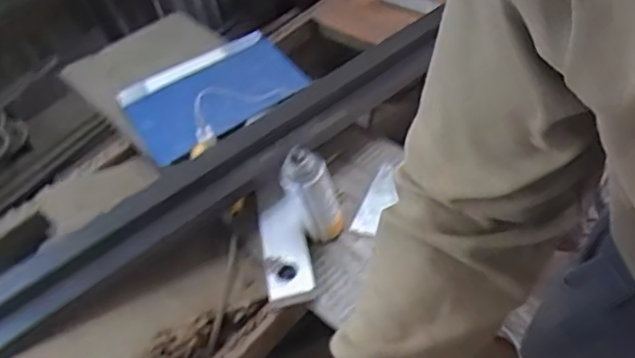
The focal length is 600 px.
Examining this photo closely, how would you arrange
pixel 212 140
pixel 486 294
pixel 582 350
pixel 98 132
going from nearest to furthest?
pixel 486 294, pixel 582 350, pixel 212 140, pixel 98 132

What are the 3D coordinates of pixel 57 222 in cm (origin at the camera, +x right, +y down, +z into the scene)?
(-43.4, 7.1, 105.1)

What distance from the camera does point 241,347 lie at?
823 millimetres

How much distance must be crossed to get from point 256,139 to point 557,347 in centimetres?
54.5

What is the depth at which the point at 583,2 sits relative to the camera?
0.792 feet

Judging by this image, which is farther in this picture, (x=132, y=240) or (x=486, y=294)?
(x=132, y=240)

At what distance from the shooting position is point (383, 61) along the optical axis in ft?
3.541

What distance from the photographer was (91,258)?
839 millimetres

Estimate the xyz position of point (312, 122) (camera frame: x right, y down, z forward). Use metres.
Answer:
(-0.007, -0.092, 0.964)

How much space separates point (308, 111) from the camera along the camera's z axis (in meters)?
0.986

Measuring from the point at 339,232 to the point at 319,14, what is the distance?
0.618 metres

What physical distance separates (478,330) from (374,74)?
2.318ft

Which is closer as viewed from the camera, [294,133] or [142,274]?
[142,274]

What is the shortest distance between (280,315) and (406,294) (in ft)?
1.531

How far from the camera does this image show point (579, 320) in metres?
0.632

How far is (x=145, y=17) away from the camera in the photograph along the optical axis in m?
2.095

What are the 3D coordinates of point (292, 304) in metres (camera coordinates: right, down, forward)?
(-0.033, 0.172, 0.844)

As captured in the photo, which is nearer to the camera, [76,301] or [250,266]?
[76,301]

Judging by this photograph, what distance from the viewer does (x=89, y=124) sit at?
5.636 feet

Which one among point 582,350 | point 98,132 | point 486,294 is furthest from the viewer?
point 98,132

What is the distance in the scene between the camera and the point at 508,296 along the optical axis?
0.405 metres

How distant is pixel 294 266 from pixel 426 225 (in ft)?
1.551

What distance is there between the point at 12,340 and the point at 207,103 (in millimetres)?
446
